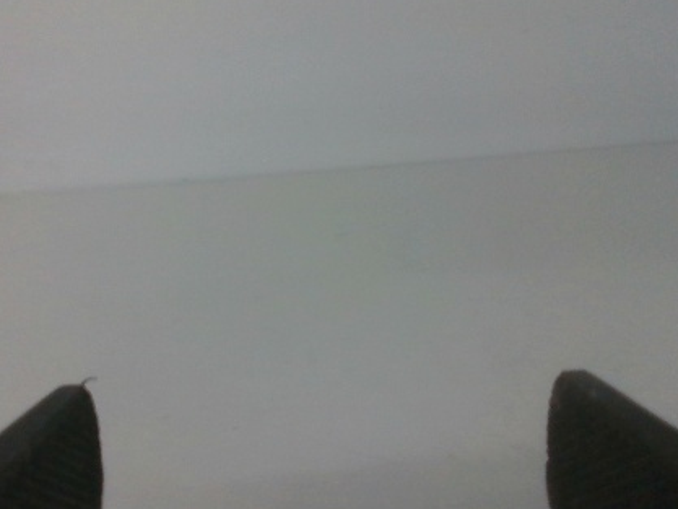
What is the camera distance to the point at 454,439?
13.82 inches

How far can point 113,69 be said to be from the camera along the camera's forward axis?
1.853 ft

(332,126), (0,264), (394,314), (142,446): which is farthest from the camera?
(332,126)

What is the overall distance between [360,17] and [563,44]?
171 mm

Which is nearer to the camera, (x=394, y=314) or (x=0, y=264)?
(x=394, y=314)

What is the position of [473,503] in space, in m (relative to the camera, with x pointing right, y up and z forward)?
(0.057, -0.106, 0.319)

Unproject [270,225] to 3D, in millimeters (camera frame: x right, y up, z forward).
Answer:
(-51, 22, 547)

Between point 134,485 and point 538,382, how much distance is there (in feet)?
0.678

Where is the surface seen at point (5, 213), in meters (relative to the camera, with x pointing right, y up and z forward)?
(-0.264, 0.032, 0.574)

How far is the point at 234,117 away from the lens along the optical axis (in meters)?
0.598

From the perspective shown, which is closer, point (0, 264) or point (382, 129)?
point (0, 264)

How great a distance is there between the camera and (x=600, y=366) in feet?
1.298

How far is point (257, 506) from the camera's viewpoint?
12.52 inches

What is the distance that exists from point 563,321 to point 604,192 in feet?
0.601

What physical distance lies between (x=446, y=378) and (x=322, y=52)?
305 mm

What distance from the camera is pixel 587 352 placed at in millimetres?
407

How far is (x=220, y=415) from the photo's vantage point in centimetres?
36.7

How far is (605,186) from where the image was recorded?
58.5 cm

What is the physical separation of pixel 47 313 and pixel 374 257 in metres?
0.213

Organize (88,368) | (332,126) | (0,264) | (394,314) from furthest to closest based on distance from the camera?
1. (332,126)
2. (0,264)
3. (394,314)
4. (88,368)

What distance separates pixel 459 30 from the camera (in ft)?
1.943

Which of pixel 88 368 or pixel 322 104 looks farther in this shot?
pixel 322 104
